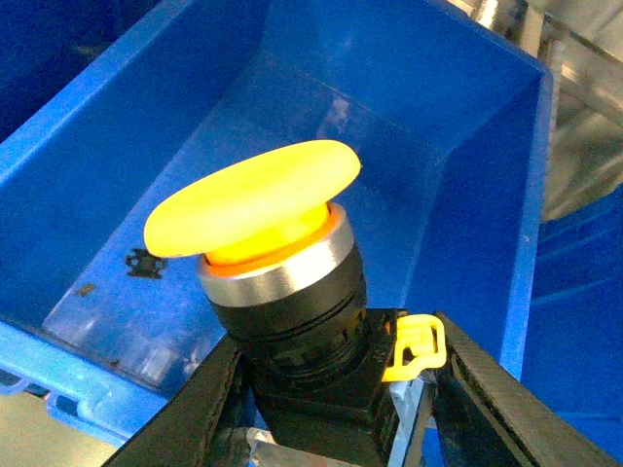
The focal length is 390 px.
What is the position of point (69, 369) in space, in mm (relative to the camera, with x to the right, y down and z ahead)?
(-102, 55, 161)

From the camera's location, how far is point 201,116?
440 mm

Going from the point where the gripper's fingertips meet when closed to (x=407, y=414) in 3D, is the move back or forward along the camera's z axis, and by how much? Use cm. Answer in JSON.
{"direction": "back", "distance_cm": 2.4}

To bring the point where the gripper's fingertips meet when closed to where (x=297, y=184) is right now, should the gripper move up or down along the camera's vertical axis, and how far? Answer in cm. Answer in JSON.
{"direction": "up", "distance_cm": 3.2}

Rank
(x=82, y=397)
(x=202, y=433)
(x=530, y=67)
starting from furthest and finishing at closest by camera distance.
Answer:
(x=530, y=67), (x=82, y=397), (x=202, y=433)

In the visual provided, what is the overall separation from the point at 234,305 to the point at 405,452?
0.044m

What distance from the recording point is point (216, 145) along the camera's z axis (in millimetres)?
445

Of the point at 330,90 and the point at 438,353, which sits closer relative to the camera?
the point at 438,353

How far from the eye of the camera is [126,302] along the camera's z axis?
13.15 inches

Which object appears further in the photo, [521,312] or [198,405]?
[521,312]

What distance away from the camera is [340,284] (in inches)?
2.81

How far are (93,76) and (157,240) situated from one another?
0.209 metres

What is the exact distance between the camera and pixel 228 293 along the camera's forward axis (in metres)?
0.069

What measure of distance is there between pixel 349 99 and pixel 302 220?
0.527m

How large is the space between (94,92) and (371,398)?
231 millimetres

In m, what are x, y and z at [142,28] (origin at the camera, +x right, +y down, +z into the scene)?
(-0.112, -0.138, 0.253)

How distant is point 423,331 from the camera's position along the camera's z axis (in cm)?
7.9

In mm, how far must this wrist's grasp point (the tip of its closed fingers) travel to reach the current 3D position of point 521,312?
224

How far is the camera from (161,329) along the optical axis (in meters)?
0.335

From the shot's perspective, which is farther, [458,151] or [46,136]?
[458,151]

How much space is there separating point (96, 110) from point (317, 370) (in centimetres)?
22.4

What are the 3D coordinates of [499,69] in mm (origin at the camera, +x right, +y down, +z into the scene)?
(224, -202, 459)

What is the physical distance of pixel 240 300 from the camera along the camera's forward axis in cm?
6.9

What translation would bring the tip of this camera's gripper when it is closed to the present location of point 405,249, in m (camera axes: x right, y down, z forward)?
(0.107, -0.009, 0.375)

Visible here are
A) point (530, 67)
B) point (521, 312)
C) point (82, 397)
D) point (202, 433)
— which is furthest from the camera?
point (530, 67)

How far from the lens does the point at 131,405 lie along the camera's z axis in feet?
0.533

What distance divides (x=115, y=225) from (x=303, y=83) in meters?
0.324
